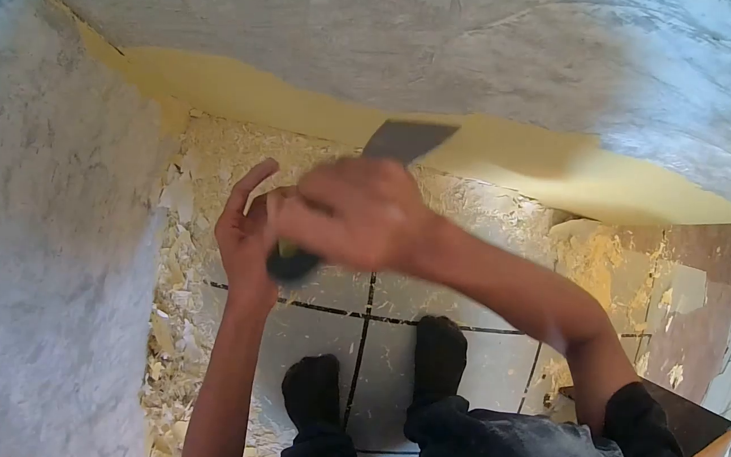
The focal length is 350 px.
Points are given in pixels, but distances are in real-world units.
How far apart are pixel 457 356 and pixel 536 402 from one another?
0.258m

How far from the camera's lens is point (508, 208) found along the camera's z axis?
584mm

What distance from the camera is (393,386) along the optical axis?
0.575 m

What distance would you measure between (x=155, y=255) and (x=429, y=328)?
475 mm

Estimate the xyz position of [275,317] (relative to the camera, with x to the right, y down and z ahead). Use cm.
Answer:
(-15.0, 15.1, 56.1)

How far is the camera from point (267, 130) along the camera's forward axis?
528 millimetres

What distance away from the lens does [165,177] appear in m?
0.481

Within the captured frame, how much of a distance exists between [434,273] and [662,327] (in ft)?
2.872

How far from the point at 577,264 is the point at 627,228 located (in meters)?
0.184

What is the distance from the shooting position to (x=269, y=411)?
55.9cm

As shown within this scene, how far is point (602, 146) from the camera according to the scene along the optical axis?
25.7cm

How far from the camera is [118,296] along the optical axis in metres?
0.389

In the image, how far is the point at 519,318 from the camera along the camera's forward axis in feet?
0.986

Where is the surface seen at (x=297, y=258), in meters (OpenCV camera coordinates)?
(-0.037, 0.016, 0.189)

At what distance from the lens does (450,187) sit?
574 millimetres

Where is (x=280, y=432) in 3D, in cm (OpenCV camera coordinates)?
(-15.7, 38.4, 56.0)
